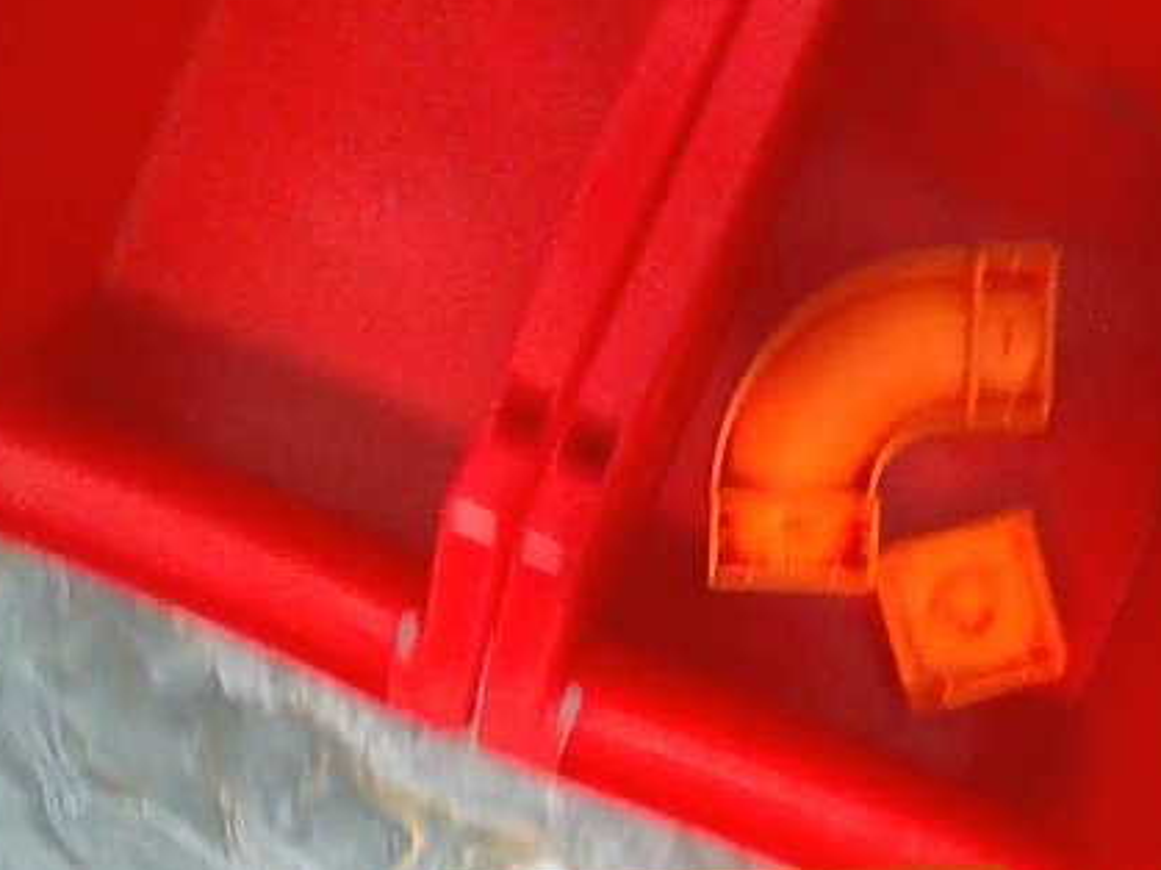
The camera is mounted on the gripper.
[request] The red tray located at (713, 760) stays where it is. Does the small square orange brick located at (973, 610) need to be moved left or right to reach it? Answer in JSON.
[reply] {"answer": "left"}
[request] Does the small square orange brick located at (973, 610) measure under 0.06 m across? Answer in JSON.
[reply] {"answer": true}
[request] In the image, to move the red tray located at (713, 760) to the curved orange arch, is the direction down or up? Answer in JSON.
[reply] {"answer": "up"}
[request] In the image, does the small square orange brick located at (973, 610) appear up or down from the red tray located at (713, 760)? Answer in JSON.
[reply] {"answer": "up"}
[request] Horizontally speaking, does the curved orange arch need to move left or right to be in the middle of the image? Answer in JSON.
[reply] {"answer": "left"}
